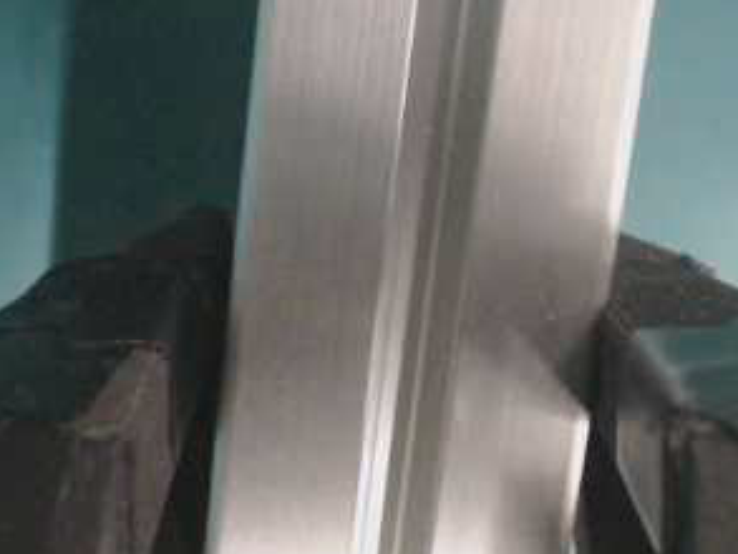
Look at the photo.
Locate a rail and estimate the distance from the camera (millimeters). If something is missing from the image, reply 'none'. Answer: (439, 81), 123mm
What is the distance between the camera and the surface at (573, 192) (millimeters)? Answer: 123mm
